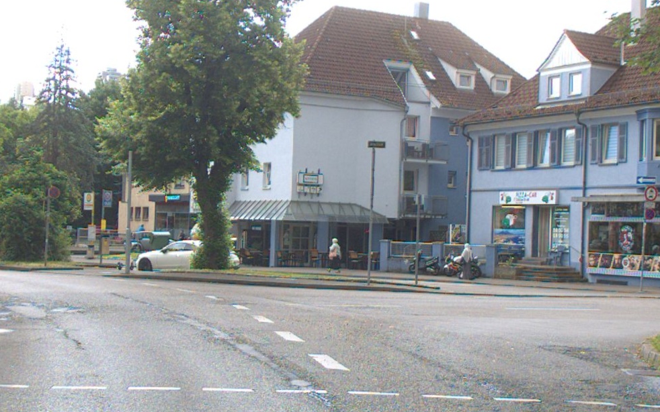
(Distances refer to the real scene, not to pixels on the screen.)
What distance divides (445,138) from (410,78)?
4118 mm

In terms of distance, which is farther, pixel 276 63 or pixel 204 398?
pixel 276 63

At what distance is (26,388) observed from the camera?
32.6ft

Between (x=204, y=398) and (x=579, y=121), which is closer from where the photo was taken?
(x=204, y=398)

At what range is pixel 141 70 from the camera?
35199 mm

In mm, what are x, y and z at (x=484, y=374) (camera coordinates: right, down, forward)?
(1743, 1820, 12321)

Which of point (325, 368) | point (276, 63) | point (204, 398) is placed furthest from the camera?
point (276, 63)

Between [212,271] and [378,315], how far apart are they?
1614 centimetres

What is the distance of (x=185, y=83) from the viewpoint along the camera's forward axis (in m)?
38.1

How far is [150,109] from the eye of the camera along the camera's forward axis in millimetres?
34750

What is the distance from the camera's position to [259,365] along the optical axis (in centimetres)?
1214

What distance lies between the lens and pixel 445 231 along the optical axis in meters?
60.0

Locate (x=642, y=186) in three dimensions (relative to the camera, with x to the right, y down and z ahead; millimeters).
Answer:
(12849, -769, 45233)

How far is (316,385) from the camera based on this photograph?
35.1 ft

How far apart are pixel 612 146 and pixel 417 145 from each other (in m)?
15.2

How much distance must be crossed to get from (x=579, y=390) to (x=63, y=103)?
72.0 metres

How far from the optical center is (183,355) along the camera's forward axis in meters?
12.9

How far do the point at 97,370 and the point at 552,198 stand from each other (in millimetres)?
40549

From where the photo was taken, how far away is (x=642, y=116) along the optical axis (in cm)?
4539

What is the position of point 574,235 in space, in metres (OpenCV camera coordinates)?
(10.89, 1.23, 48.76)

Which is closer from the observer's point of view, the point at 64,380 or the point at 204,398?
the point at 204,398

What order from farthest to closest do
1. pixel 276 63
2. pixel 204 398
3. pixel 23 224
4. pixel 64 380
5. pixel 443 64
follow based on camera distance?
pixel 443 64 → pixel 23 224 → pixel 276 63 → pixel 64 380 → pixel 204 398

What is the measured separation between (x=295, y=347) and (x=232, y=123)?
23735 millimetres
